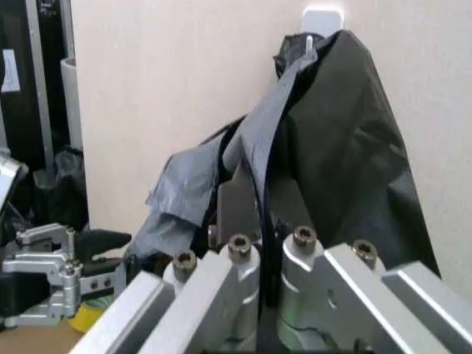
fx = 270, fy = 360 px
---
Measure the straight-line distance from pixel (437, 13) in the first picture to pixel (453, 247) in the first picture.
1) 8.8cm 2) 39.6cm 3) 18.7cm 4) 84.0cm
3
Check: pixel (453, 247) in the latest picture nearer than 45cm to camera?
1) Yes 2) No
1
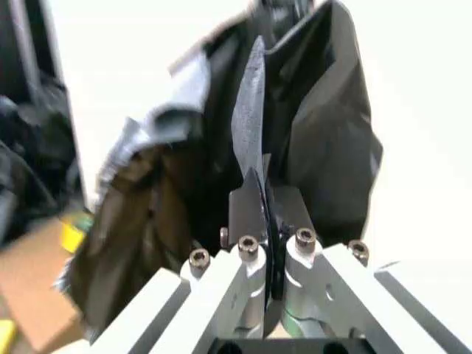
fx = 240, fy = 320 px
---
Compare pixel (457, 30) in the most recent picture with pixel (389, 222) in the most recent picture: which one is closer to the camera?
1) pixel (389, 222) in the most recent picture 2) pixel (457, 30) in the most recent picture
2
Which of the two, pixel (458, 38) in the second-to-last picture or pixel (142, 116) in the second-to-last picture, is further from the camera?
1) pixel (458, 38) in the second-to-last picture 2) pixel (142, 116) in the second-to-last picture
2
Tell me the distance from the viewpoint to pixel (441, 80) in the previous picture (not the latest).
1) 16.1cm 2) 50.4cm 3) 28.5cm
3
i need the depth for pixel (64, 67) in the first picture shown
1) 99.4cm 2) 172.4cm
1
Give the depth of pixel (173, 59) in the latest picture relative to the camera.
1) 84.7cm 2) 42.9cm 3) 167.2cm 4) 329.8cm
2
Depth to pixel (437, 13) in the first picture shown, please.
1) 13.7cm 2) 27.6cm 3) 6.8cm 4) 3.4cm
2
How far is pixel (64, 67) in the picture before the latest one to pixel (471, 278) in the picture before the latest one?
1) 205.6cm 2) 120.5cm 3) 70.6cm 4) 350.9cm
2
